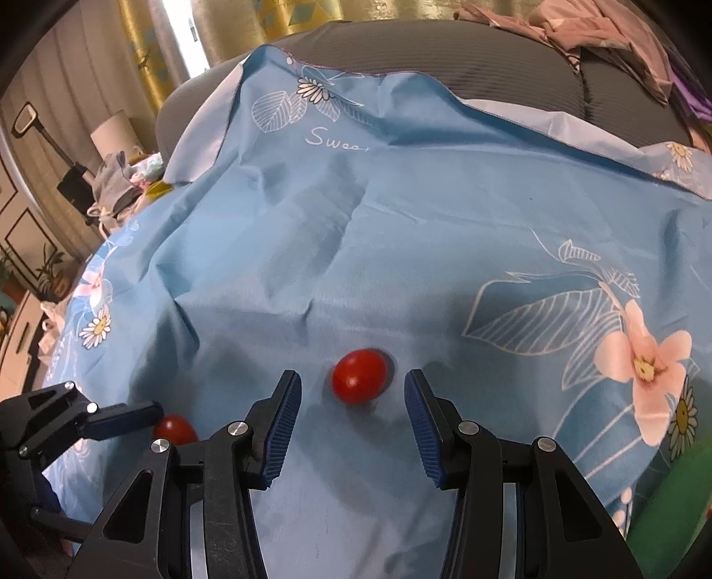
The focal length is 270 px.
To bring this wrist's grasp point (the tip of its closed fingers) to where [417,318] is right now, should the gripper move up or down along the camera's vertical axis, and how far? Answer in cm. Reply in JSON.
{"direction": "up", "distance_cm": 3.0}

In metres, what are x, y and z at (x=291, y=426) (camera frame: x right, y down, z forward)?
(-0.025, 0.047, 0.097)

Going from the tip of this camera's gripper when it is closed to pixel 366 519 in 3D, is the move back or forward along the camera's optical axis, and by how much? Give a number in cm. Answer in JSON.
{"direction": "back", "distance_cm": 2.6}

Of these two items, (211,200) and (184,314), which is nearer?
(184,314)

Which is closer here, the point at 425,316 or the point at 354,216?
the point at 425,316

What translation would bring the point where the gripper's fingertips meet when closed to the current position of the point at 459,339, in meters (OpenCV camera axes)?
(0.052, -0.020, 0.002)

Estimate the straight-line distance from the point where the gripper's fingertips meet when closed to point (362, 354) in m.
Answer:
0.014

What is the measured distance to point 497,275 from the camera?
15.1cm

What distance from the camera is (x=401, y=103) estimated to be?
257 millimetres

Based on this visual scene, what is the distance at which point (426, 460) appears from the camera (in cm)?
7.8

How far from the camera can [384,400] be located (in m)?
0.138

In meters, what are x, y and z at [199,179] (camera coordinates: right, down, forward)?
(-0.216, -0.176, 0.309)

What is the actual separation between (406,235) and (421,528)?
18.1 cm

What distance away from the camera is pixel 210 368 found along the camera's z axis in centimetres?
16.6

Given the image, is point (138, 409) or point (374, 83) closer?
point (138, 409)

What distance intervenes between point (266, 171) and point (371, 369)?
0.260 meters

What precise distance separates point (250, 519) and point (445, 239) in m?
0.190

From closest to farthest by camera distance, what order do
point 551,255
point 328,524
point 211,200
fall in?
point 328,524 < point 551,255 < point 211,200

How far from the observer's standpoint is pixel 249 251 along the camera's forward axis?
179 mm

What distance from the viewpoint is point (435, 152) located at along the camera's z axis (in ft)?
0.933

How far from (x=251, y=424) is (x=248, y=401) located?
0.077m

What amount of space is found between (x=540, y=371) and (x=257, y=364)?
0.535 feet

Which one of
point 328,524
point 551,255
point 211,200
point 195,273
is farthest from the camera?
point 211,200

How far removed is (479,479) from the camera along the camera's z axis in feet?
0.178

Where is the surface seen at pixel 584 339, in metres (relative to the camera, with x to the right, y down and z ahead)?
(0.121, 0.018, 0.107)

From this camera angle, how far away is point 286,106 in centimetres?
30.1

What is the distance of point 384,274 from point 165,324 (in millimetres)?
151
